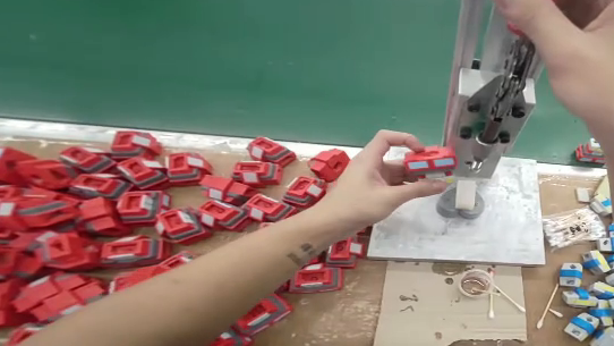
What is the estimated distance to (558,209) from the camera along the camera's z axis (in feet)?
1.235

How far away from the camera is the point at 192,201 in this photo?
494 millimetres

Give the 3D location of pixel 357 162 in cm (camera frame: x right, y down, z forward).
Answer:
(4.0, -1.3, 33.0)

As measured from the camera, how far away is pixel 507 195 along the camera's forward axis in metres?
0.390

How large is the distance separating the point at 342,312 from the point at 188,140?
1.122 ft

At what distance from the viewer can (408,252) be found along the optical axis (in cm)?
37.6

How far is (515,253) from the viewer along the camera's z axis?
1.114 feet

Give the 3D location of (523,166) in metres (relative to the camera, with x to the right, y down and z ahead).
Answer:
(0.263, -0.022, 0.413)

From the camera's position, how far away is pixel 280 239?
0.989ft

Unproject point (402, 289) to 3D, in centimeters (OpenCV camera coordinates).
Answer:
(8.8, 16.3, 36.5)

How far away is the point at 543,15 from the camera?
0.153 meters

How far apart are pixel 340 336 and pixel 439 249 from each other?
15.1 centimetres

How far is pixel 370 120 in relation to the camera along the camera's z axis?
3.273 feet

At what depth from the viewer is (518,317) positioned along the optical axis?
1.006 feet
